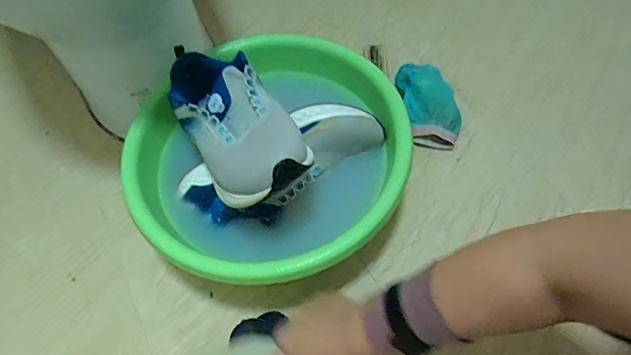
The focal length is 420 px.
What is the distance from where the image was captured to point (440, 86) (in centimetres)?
66.4

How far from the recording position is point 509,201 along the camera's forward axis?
62.6 cm

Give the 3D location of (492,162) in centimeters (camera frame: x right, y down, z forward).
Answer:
(26.8, -2.2, 64.2)

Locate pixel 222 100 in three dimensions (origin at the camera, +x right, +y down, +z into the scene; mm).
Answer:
(-119, -97, 538)

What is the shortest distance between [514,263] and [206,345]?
15.34 inches

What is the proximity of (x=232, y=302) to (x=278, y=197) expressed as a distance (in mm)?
157

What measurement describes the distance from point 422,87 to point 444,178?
0.149 m

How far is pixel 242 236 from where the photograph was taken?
0.552 meters

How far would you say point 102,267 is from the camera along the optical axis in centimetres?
60.0

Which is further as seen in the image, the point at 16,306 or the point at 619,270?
the point at 16,306

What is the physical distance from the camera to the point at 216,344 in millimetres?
538

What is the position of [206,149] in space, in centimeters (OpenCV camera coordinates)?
(-12.7, -3.3, 49.3)

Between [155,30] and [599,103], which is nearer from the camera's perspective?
[155,30]

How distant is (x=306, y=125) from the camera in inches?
21.48

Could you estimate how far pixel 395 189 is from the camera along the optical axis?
518 mm

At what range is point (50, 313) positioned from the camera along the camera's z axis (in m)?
0.582

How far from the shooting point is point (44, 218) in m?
0.641

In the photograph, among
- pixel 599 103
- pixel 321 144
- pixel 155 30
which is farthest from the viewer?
pixel 599 103

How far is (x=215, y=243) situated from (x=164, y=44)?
315 mm

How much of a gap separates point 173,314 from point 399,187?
34.2 centimetres

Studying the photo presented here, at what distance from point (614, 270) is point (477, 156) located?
1.322 ft

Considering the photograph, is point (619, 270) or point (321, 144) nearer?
point (619, 270)

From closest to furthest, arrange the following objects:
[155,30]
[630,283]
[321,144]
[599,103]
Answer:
[630,283] < [321,144] < [155,30] < [599,103]
